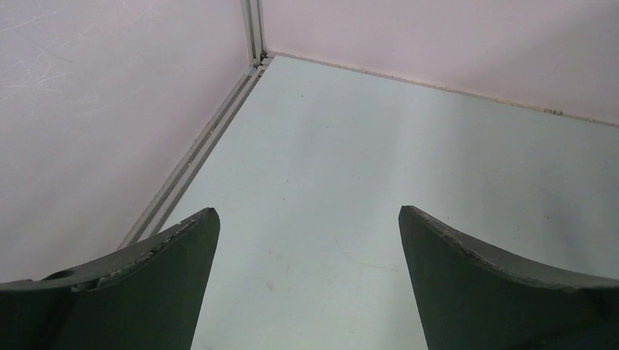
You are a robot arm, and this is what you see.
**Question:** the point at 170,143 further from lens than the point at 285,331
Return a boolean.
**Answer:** True

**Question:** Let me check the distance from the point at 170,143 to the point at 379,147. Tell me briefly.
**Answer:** Roughly 34.7 cm.

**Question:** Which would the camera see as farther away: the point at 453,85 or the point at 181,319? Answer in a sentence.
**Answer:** The point at 453,85 is the more distant one.

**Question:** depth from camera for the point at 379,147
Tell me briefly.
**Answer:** Somewhere near 53.4 cm.

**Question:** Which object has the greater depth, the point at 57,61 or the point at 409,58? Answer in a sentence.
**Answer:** The point at 409,58 is further away.

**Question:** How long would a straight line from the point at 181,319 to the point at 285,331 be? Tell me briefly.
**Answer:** About 28.7 cm apart.

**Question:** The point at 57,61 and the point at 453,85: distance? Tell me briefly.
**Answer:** roughly 63.4 cm

